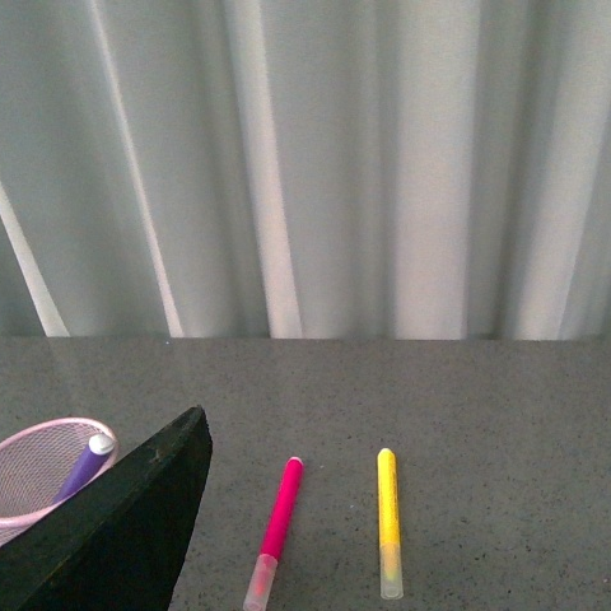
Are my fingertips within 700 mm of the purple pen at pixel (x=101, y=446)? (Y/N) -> Y
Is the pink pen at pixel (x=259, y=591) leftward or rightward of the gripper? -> Left
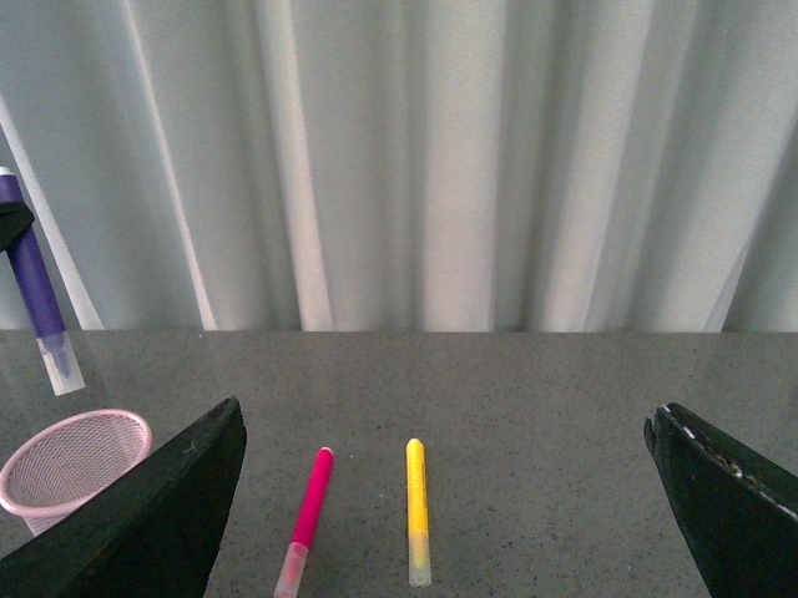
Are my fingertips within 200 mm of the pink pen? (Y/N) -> N
